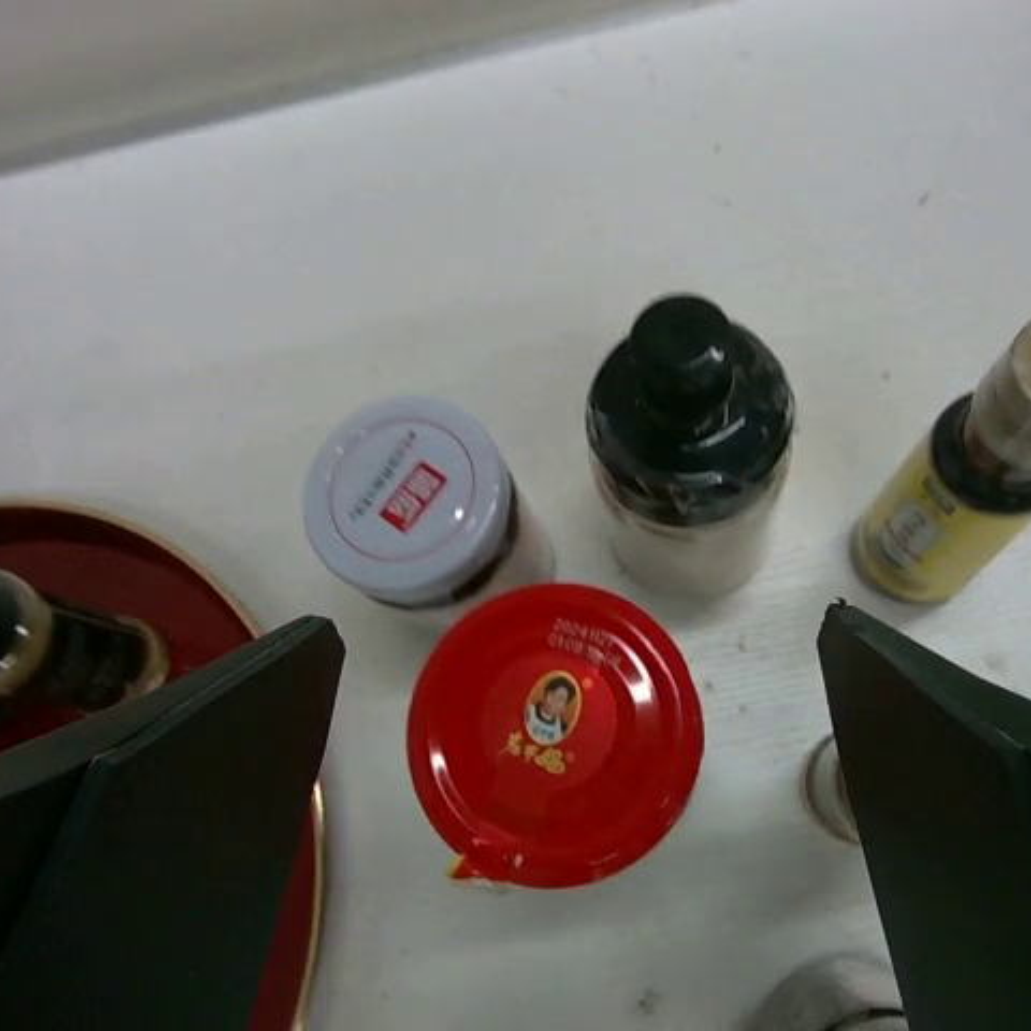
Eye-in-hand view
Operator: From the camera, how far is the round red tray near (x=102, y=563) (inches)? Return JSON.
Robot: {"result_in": 13.8}
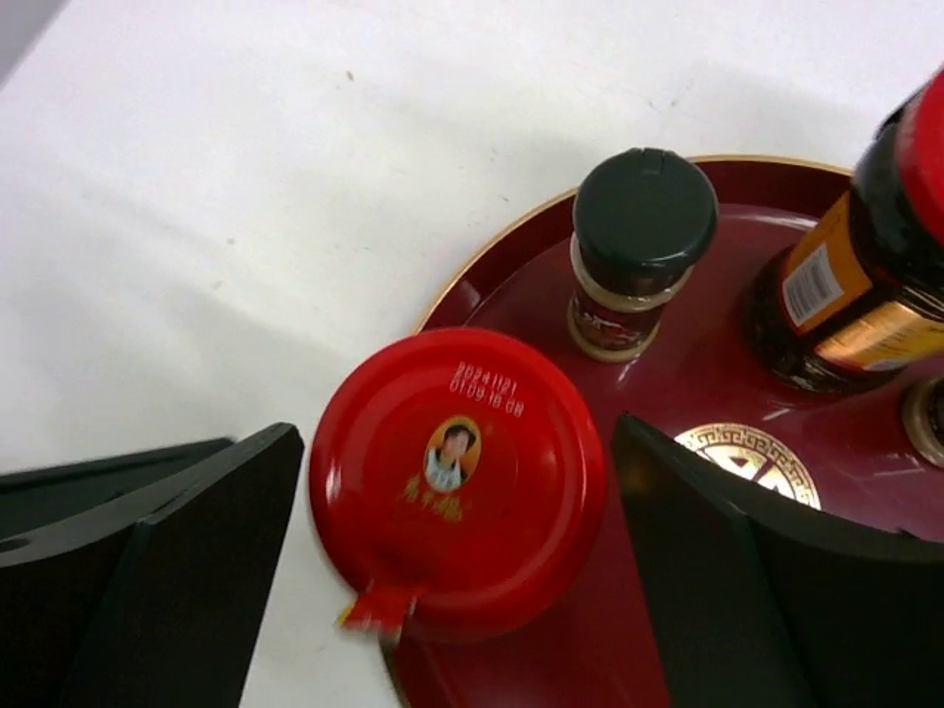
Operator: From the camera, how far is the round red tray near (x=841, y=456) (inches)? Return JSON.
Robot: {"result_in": 9.4}
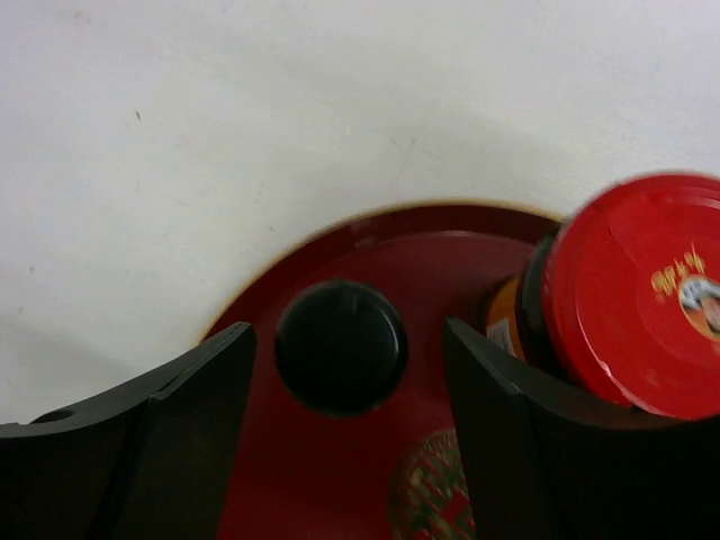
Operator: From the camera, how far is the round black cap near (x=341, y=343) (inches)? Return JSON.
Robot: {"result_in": 5.0}
